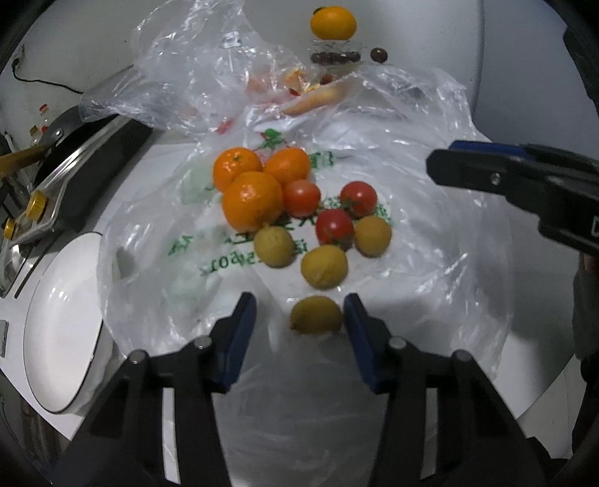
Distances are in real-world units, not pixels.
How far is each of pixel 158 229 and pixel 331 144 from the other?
0.578 ft

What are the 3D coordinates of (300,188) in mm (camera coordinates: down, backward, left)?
(-39, -162, -1)

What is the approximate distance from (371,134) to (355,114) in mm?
24

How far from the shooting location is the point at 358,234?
5.51 inches

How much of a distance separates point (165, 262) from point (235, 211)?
7.1 centimetres

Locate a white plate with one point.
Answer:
(56, 337)

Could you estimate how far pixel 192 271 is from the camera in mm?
153

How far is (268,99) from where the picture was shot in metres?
0.277

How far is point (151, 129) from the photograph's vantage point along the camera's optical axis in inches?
15.05

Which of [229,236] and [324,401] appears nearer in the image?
[324,401]

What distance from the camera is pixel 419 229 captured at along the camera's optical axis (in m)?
0.155

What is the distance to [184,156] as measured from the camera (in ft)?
0.933

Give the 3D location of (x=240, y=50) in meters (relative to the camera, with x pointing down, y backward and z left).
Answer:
(-0.270, -0.232, 0.082)

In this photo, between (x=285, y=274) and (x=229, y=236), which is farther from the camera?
(x=229, y=236)

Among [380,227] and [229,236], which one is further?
[229,236]

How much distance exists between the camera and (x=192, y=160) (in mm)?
199

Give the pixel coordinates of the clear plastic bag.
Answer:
(431, 262)

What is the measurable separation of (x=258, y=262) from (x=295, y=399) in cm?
9.2

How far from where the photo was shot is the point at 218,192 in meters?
0.204
